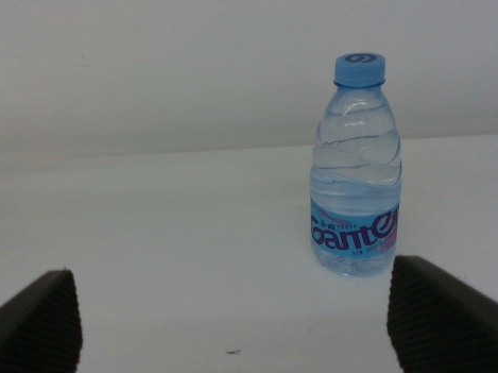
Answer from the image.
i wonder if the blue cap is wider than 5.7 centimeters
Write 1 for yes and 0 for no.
0
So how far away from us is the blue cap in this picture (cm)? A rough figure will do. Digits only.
31
